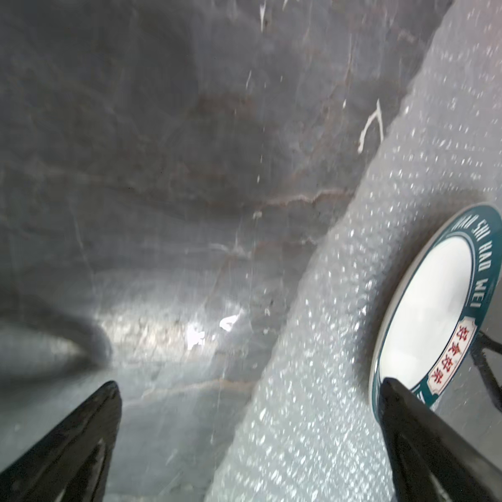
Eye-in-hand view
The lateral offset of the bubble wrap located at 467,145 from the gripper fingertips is 157 millimetres right.
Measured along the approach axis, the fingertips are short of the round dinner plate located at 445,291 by 134 millimetres.
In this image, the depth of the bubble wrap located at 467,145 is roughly 203 millimetres.
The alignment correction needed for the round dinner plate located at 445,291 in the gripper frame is 167 millimetres right and 55 millimetres down.
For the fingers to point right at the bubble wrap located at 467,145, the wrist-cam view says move up.
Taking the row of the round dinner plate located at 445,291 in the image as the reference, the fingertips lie below it.
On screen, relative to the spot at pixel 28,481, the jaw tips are higher.
